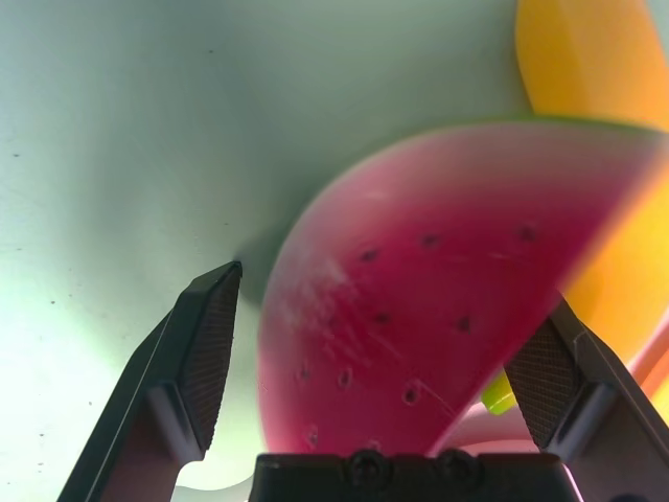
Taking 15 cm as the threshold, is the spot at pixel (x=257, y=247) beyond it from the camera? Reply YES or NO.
NO
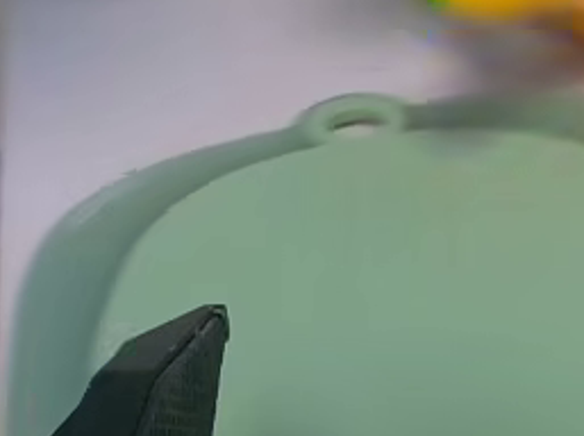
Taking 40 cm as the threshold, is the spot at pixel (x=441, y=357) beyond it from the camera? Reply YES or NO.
NO
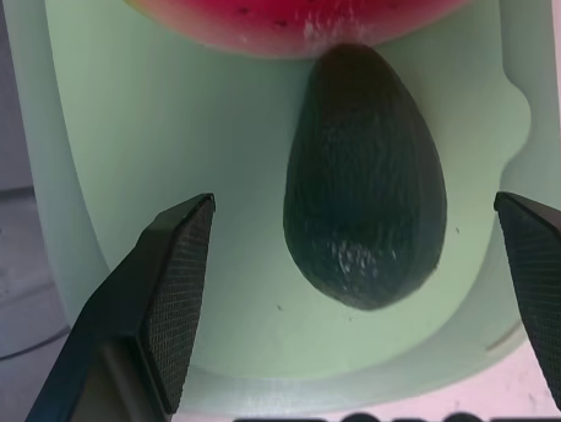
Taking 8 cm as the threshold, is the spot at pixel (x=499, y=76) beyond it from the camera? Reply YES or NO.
YES
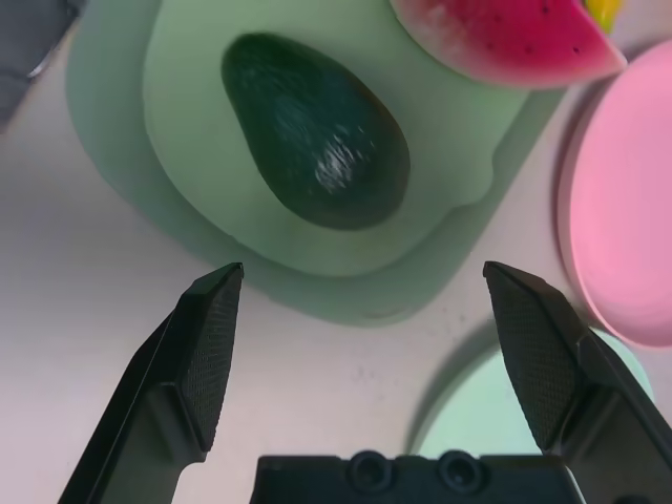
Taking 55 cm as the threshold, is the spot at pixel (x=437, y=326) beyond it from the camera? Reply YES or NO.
NO
